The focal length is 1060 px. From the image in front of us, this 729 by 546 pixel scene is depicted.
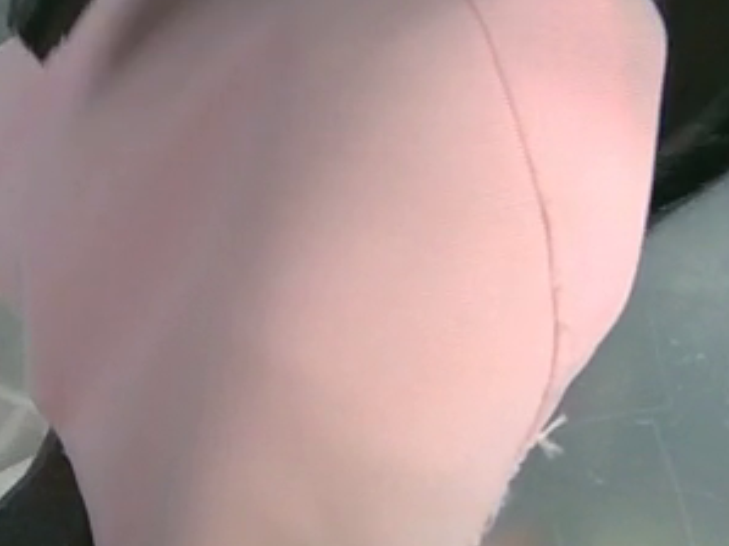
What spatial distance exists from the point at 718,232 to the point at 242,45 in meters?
0.463

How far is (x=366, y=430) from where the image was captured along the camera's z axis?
8.8cm

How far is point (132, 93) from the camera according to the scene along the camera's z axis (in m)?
0.106

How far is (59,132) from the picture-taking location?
4.46 inches

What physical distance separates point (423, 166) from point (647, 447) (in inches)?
16.43

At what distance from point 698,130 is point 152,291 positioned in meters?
0.050

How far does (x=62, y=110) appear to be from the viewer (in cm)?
11.5

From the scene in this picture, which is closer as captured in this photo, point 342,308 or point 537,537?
point 342,308

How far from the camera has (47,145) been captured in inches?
4.51

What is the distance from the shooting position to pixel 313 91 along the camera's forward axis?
0.304ft

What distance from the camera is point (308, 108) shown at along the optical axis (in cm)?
9.2

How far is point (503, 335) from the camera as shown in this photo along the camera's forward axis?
9.3 centimetres

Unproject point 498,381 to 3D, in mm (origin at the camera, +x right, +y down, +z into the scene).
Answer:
(11, 9, 93)

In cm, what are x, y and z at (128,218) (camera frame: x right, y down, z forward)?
(-2.3, -0.5, 10.0)

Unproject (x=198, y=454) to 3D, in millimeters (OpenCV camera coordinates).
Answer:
(-14, 15, 86)

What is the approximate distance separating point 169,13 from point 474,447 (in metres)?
0.053

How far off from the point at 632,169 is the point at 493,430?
1.01 inches

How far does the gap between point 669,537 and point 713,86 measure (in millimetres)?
411

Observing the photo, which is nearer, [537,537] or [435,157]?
[435,157]

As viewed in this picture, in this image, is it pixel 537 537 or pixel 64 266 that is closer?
pixel 64 266

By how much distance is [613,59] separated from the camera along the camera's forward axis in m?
0.098
